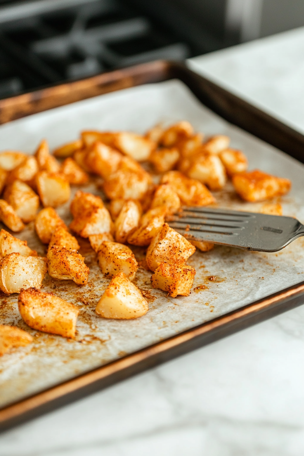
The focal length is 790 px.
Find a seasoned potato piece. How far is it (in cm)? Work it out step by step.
Position in the image: (48, 312)
Opposite edges: (18, 298), (75, 326)
Size in pixels = sqrt((75 - 18)^2 + (326 - 298)^2) = 64 px
Real size: about 4.0 cm
Distance from the camera = focal length * real size / size in pixels = 790 * 4.0 / 64 = 49.4 cm
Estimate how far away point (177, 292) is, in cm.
51.9
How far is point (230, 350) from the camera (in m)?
0.486
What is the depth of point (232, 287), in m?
0.534
